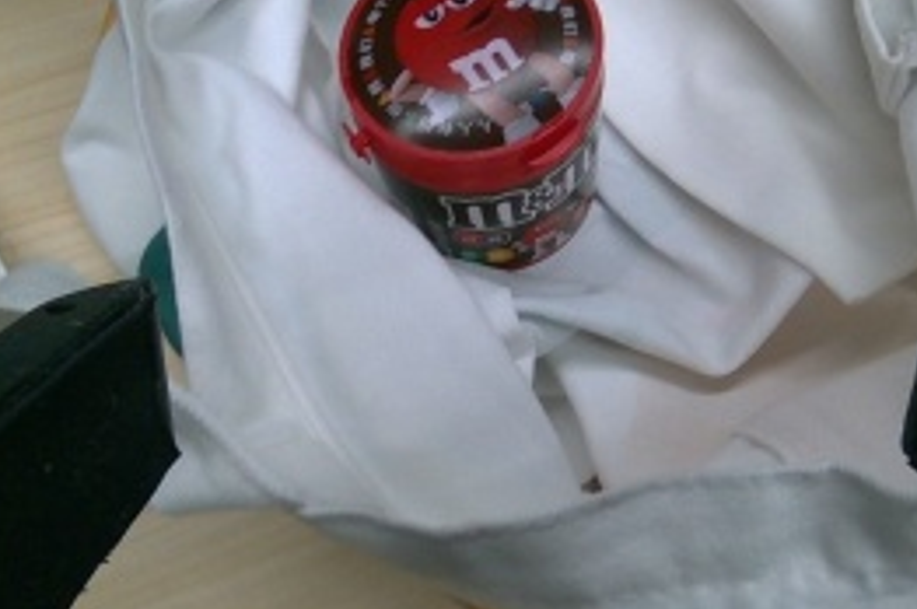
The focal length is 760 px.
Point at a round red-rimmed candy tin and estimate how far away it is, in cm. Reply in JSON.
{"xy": [470, 50], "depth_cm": 17.8}
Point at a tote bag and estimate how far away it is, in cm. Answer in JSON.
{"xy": [589, 432], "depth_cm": 20.4}
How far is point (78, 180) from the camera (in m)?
0.239
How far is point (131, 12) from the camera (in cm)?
18.1
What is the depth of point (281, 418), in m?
0.165
